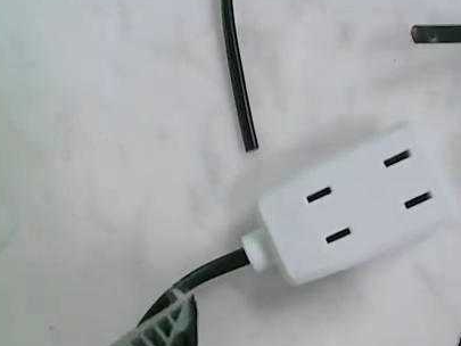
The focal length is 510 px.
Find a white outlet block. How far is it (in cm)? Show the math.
Position in the image: (354, 208)
Opposite edges: (246, 255), (441, 167)
Size in pixels = sqrt((441 - 246)**2 + (255 - 167)**2) = 214 px
True size ~ 5.6 cm
Distance from the camera = focal length * true size / size in pixels = 510 * 5.6 / 214 = 13.3 cm
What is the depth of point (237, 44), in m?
0.155
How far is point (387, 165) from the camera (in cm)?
13.2
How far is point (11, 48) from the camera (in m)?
0.171
